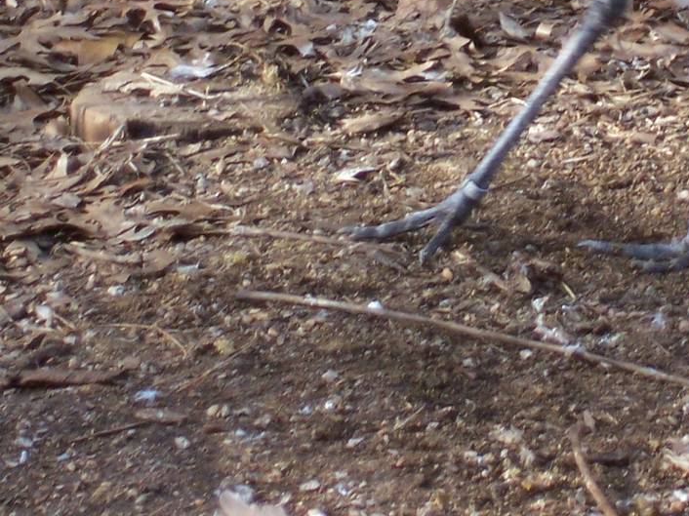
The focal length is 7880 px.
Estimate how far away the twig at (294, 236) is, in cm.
609.4
